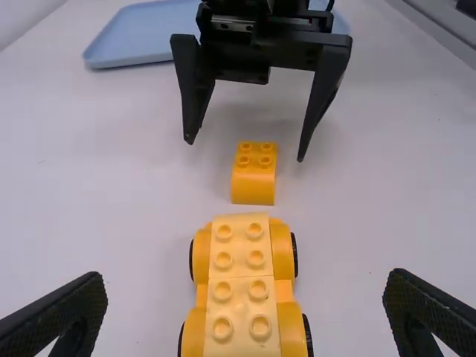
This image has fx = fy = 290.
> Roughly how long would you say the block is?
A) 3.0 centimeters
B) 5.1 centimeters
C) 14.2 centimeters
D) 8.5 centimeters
B
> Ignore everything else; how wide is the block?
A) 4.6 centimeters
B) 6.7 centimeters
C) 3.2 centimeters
C
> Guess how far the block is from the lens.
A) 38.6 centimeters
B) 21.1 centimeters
B
